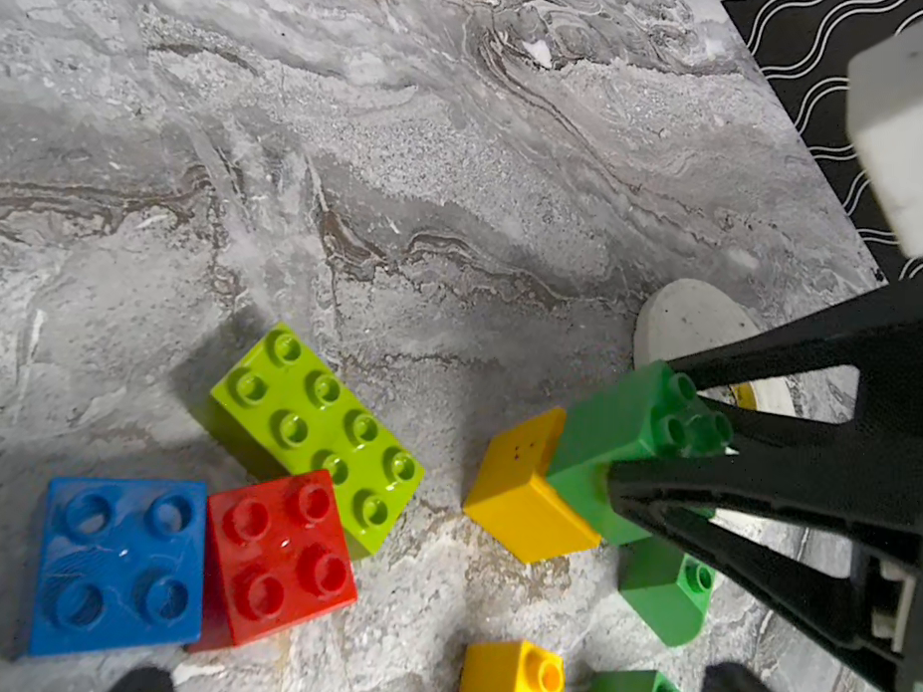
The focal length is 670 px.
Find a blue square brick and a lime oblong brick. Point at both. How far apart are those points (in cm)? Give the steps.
Blue square brick: at (124, 533), depth ≈ 13.9 cm
Lime oblong brick: at (284, 396), depth ≈ 19.4 cm
Offset in the image plane ≈ 2.9 cm
Depth offset = 19.4 − 13.9 = 5.5 cm
Total distance = √(offset in the image plane² + depth offset²) = √(2.9² + 5.5²) = 6.2 cm
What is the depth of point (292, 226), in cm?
24.1
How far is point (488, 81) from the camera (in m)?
0.342
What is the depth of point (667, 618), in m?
0.257
